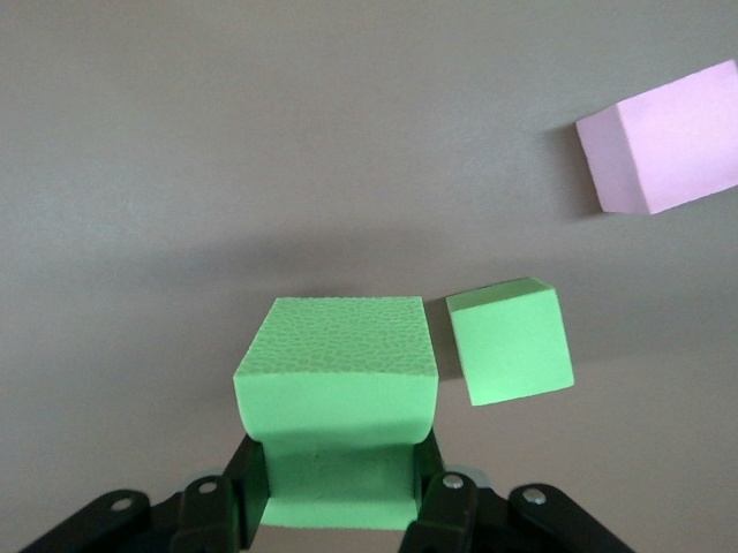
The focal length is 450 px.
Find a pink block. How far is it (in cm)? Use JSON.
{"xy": [669, 138], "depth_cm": 23.1}
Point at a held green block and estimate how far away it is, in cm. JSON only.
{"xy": [336, 358], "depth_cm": 13.6}
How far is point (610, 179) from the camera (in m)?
0.268
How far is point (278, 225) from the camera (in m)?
0.317
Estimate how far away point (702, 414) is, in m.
0.311
